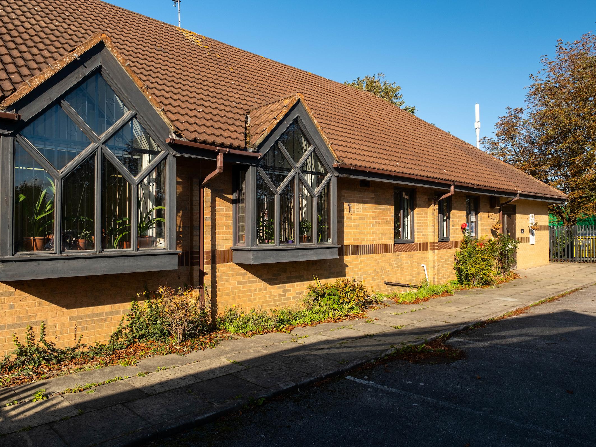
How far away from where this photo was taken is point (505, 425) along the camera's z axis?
4350 mm

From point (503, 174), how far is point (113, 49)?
618 inches

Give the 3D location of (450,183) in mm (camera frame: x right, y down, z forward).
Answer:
(4472, -1186, 12842)

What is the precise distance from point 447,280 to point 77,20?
11.9m

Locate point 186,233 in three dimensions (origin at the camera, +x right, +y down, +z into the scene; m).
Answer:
(-1.92, 0.18, 7.50)

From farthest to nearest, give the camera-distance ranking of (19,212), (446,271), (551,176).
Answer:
(551,176) → (446,271) → (19,212)

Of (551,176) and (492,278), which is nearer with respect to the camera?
(492,278)

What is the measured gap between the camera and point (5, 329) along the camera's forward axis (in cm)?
555

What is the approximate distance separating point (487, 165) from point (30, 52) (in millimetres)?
15722

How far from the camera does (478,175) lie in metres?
15.2

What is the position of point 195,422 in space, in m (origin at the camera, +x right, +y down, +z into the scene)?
(-1.00, 1.94, 4.26)

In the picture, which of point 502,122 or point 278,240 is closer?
point 278,240

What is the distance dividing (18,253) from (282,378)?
3634 mm

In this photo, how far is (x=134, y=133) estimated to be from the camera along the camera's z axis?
21.4 ft

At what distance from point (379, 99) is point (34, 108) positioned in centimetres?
1439

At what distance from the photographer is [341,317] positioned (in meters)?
9.07

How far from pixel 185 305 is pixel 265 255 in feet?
5.72

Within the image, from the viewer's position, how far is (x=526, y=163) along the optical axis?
26.8 m

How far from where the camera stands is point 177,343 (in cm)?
677

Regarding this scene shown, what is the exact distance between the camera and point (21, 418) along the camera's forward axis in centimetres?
423

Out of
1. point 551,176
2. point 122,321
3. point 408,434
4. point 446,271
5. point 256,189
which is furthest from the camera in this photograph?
point 551,176

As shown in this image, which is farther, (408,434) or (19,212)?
(19,212)

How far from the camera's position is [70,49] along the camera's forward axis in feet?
23.9
